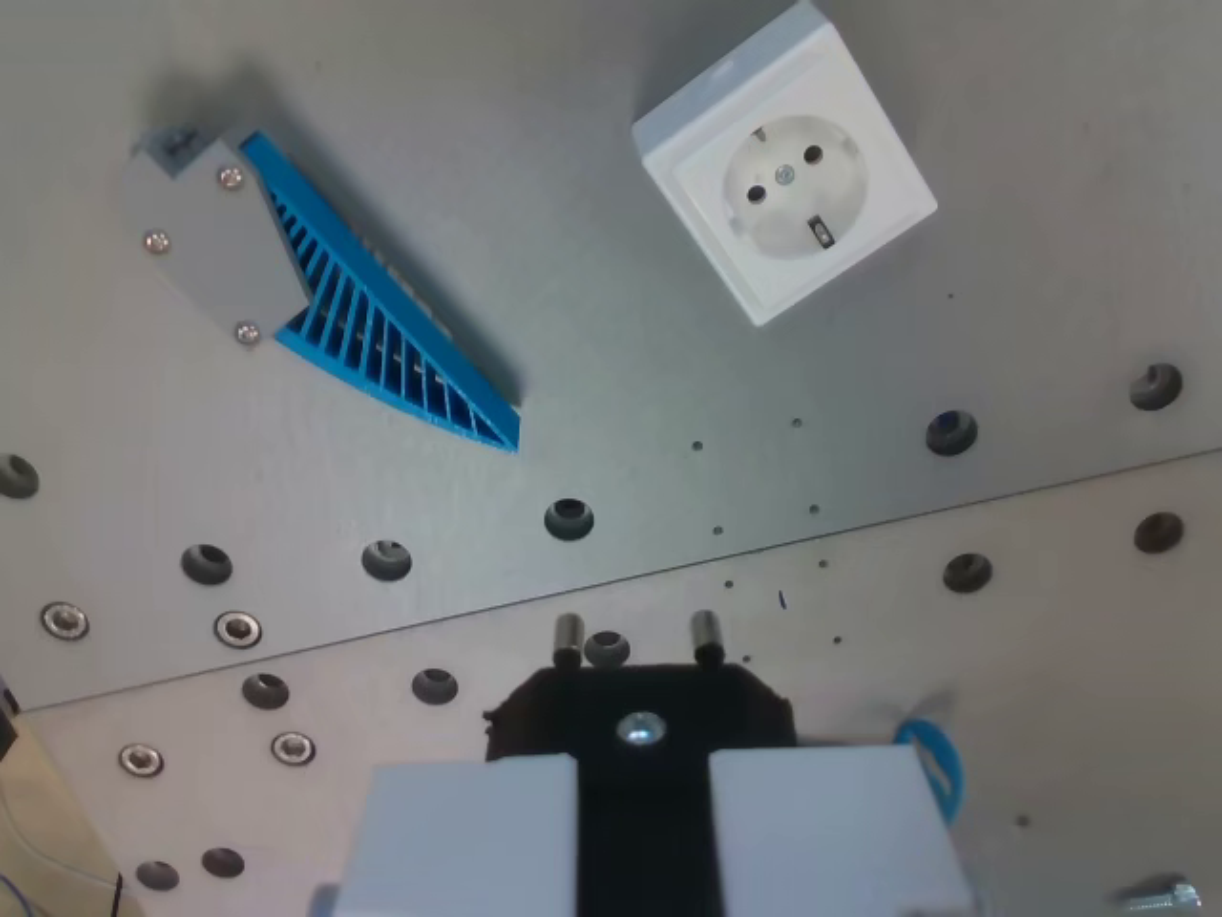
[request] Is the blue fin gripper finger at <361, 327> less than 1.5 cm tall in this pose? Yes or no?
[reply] No
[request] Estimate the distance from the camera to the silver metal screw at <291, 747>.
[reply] Around 47.0 cm.
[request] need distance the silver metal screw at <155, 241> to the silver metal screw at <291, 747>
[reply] roughly 22.3 cm
